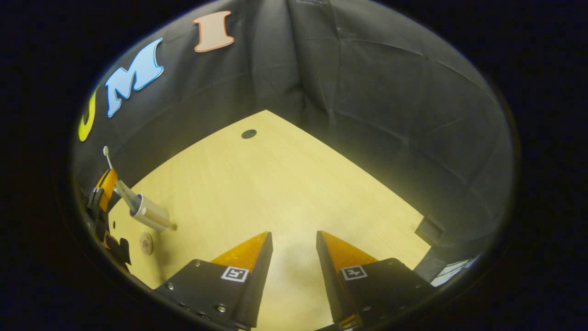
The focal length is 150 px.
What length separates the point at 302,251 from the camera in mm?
234

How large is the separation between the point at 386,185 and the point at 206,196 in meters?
0.569

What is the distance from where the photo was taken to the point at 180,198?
0.319 metres

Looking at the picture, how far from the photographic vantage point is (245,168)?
0.388 m

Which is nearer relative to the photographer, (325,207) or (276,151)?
(325,207)

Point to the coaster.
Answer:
[145,243]

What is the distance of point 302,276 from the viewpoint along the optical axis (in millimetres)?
197

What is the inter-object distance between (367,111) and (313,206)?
1.234 feet

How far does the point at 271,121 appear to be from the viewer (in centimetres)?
55.5

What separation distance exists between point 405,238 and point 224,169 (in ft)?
1.663

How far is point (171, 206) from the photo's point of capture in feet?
0.985

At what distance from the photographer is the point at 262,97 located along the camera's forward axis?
1.949ft

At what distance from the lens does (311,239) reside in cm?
25.1

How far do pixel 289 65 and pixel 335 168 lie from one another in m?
0.578

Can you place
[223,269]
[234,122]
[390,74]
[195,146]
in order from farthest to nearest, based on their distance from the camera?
[234,122]
[195,146]
[390,74]
[223,269]

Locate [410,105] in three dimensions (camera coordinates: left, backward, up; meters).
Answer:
(-0.326, -0.281, 0.202)

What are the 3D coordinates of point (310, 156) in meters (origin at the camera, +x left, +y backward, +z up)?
(-0.045, -0.405, 0.041)

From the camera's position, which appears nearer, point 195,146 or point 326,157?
point 326,157

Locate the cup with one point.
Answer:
[149, 213]
